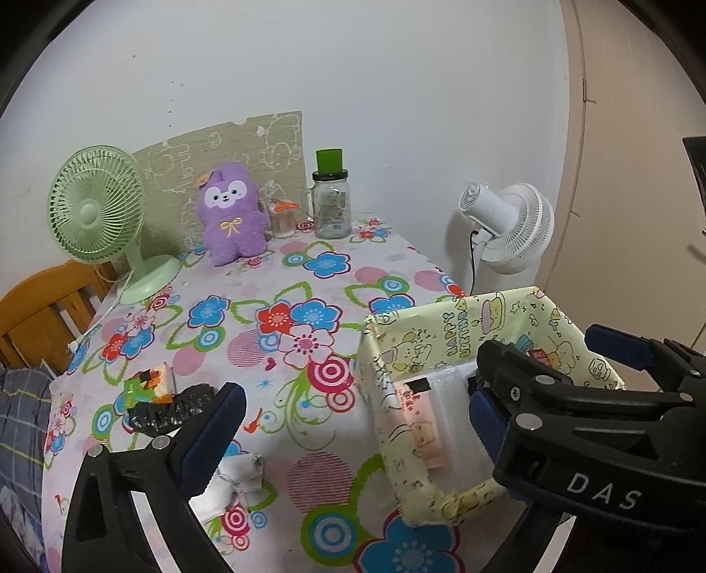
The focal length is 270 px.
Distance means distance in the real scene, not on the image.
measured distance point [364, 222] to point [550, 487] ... 0.638 m
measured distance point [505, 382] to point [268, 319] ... 0.328 m
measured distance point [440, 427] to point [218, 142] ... 0.658 m
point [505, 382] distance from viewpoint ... 0.087 m
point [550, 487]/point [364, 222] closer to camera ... Point [550, 487]
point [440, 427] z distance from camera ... 0.224 m
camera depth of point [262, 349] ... 0.321 m
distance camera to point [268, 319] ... 0.364 m
